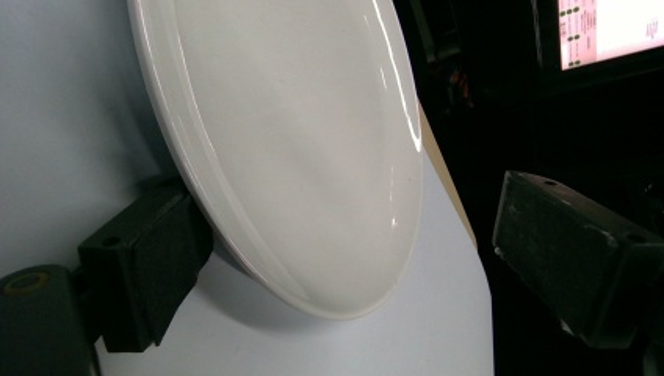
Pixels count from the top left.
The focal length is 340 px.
- How far back from the lens is the lit screen? Tell me briefly.
- 99.1 cm from the camera.
